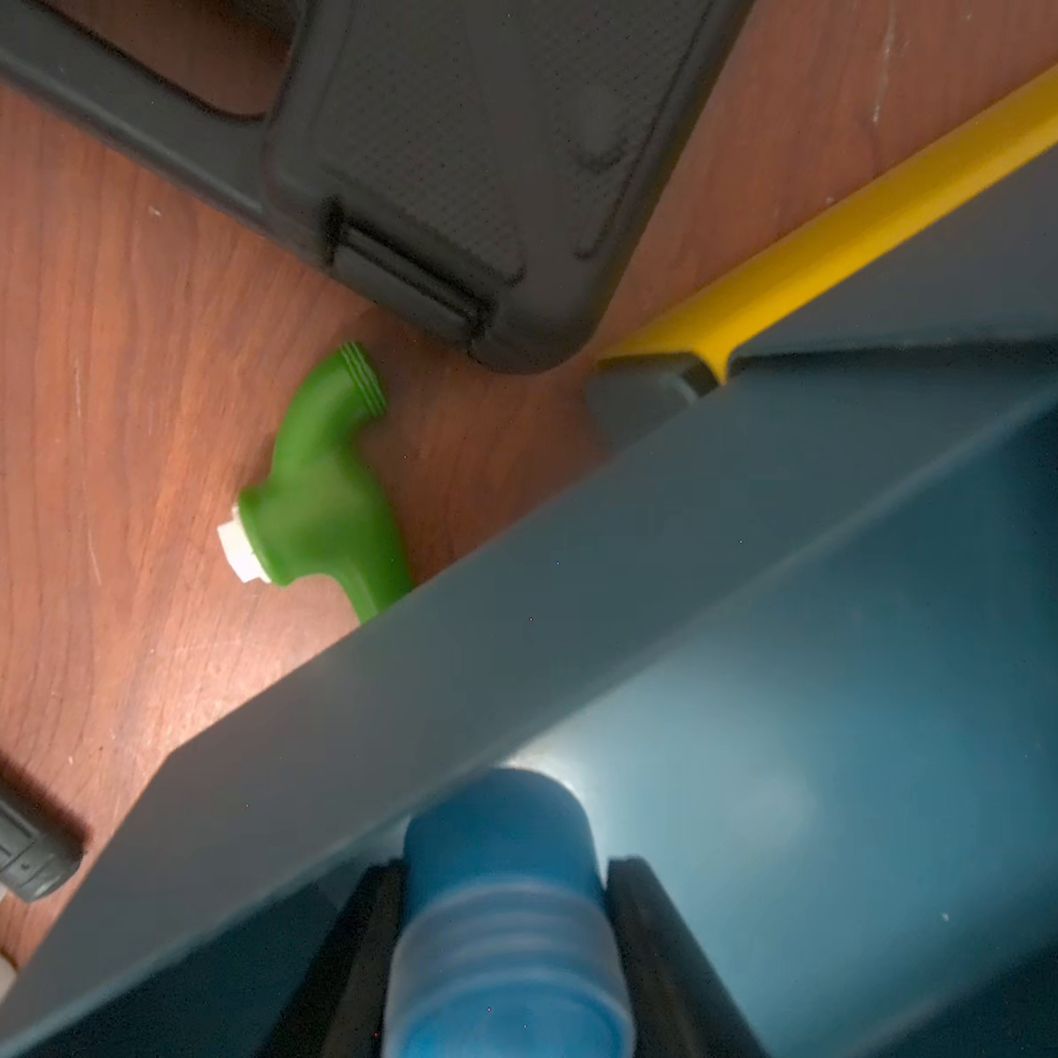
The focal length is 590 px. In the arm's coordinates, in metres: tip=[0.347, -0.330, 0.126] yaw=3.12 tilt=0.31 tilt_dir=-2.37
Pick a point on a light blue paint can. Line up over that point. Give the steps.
Light blue paint can: at (499, 955)
Going straight down, the gripper lands at: (439, 622)
Offset right in the image ≈ -0.007 m (as if seen from straight overhead; perspective puts the point's pixel right of the landing spot)
Offset up in the image ≈ 0.016 m (as if seen from straight overhead; perspective puts the point's pixel below the landing spot)
Image right, in the arm's axes = (cos(yaw), sin(yaw)) = (cos(3.12), sin(3.12)) = (-1.000, 0.022)
Image up, in the arm's axes = (-sin(yaw), cos(yaw)) = (-0.022, -1.000)
Move = offset right × image right + offset up × image up = -0.007 × (-1.000, 0.022) + 0.016 × (-0.022, -1.000) = (0.007, -0.016) m
Goal = tip + move = (0.347, -0.330) + (0.007, -0.016) = (0.354, -0.346) m
Distance to move = √(0.007² + (-0.016)²) = 0.017 m
Lined up before the move (within 0.02 m)? 0.017 < 0.02, so yes
